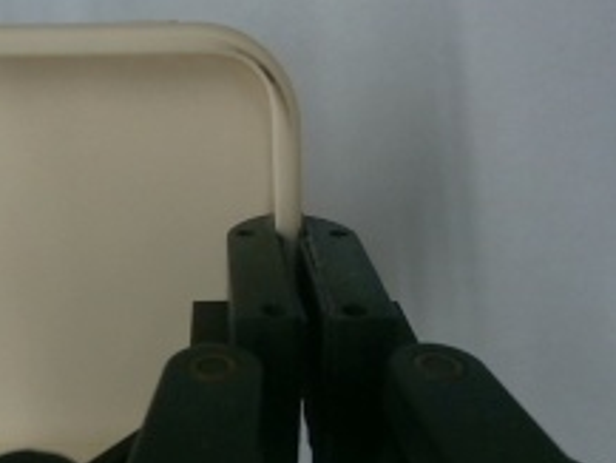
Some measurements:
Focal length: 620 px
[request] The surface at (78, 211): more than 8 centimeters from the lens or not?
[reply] yes
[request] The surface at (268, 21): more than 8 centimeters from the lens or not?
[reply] yes
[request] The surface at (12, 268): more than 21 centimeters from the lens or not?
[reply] no
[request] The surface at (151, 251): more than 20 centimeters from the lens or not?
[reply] no
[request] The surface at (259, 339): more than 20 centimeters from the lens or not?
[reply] no
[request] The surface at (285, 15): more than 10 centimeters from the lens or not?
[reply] yes
